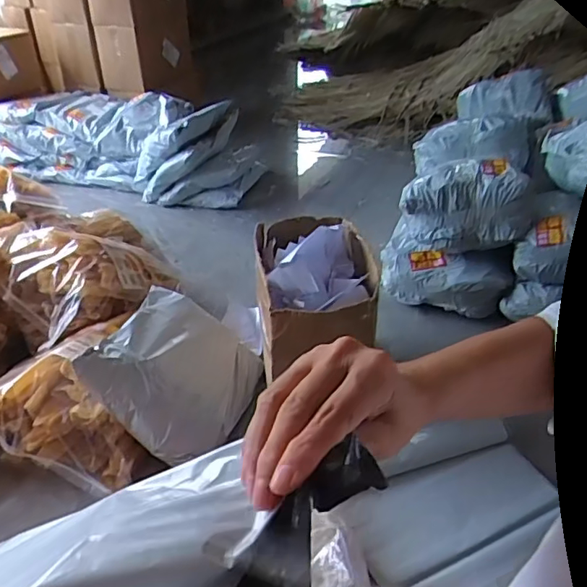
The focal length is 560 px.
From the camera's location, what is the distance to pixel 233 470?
0.996ft

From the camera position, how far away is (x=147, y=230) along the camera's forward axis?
1.89 metres

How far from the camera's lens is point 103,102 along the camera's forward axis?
221.7 cm

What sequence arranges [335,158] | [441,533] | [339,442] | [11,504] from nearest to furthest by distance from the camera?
1. [339,442]
2. [441,533]
3. [11,504]
4. [335,158]

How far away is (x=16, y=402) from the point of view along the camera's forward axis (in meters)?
1.01

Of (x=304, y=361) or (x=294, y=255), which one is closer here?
(x=304, y=361)

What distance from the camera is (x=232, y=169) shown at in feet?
6.44

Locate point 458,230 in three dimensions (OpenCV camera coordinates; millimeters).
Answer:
(384, -145, 1313)

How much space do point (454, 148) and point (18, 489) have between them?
135.3 cm

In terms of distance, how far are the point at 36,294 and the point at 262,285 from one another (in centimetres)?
53.1

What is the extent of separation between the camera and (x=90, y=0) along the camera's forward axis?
7.103 ft

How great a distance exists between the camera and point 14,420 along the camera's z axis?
101.9 centimetres

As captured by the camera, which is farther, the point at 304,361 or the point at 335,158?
the point at 335,158

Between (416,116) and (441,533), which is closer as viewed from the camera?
(441,533)

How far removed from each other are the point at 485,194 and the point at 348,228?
1.130 feet

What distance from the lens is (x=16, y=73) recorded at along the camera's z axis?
228.1 cm

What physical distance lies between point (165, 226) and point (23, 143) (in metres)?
0.70

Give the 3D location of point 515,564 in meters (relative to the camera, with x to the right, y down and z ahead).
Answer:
(0.338, 0.413, 0.859)

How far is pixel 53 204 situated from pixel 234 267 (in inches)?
20.40

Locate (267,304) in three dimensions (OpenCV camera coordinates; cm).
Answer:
(-4.8, 2.0, 101.6)

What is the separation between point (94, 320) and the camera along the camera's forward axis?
1219 millimetres

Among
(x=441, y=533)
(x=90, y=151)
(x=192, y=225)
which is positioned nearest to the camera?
(x=441, y=533)

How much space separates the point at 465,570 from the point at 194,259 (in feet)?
3.81
